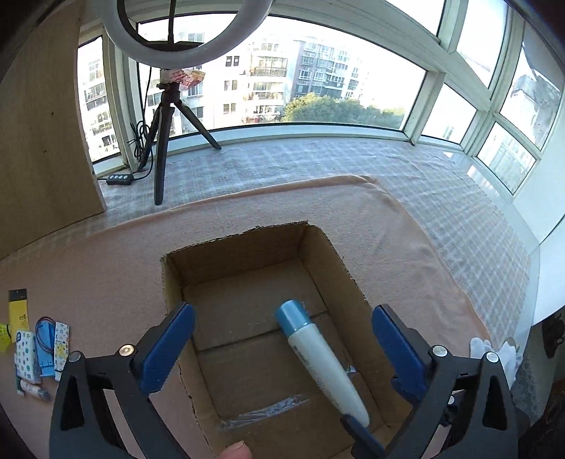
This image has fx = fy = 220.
the black tripod located at x=166, y=134 distance from lens - 28.0 centimeters
Distance (the open cardboard box located at x=243, y=247, the black tripod located at x=166, y=134) - 23.9 centimeters
extra depth of the surface at x=114, y=130 over the blue cap located at x=292, y=317 - 7.0 centimeters
the surface at x=354, y=399 z-depth - 15.2 centimeters
